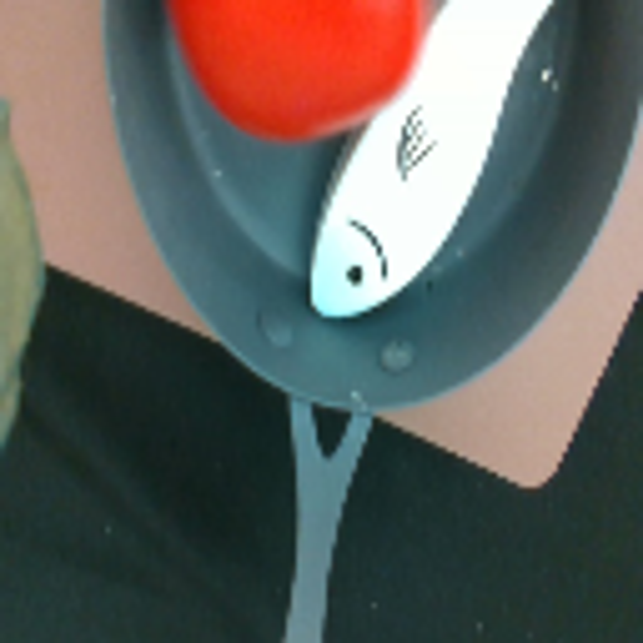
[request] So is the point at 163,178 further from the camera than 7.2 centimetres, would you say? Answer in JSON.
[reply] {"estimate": true}
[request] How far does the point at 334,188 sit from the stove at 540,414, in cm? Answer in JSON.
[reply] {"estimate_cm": 9.7}
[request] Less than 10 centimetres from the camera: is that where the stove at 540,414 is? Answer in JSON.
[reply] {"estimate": false}
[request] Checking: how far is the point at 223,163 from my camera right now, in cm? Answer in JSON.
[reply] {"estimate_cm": 18.9}
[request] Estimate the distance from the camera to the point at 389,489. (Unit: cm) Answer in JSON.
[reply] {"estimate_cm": 27.4}
